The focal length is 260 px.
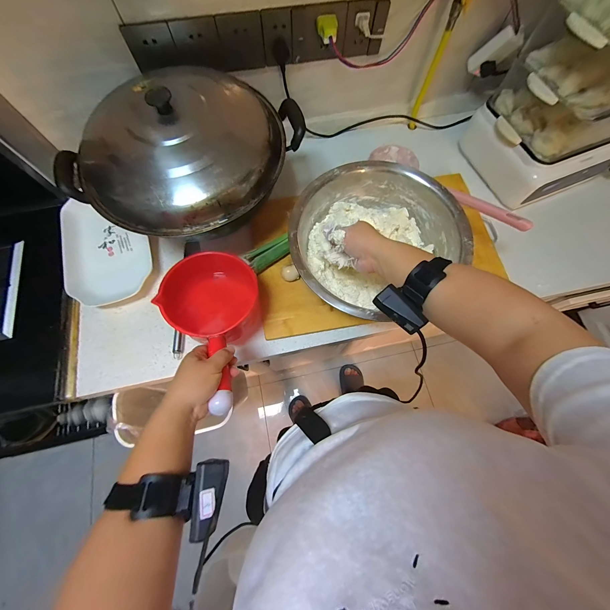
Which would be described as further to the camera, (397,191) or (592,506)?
(397,191)

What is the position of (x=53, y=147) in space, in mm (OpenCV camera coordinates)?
(-604, -377, 631)

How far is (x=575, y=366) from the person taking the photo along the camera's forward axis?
0.21 metres

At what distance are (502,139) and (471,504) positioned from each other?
30.29 inches

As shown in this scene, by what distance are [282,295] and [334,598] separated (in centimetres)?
47.6

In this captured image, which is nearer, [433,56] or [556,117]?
[556,117]

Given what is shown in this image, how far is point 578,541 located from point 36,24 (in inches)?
41.88

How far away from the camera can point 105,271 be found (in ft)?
1.97

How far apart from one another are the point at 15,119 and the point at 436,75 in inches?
37.98

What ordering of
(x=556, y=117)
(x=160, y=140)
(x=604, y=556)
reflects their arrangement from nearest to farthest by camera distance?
(x=604, y=556), (x=160, y=140), (x=556, y=117)

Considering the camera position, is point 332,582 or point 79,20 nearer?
point 332,582

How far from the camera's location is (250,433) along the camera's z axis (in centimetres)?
121.3

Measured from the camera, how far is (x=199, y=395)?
333mm

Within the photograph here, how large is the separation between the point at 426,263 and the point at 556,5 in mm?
582

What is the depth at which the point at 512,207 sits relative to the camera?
0.66 m

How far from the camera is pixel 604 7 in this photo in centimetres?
42.8

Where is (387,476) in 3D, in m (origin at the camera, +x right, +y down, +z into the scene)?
(0.068, 0.141, 0.216)

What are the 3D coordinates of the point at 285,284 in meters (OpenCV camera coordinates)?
(-0.044, -0.047, 0.594)

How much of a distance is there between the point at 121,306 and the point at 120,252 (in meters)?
0.14

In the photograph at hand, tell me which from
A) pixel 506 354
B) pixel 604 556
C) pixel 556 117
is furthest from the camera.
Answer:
pixel 556 117

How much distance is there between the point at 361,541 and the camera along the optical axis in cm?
19.1

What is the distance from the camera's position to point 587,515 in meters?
0.14

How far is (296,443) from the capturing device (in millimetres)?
382
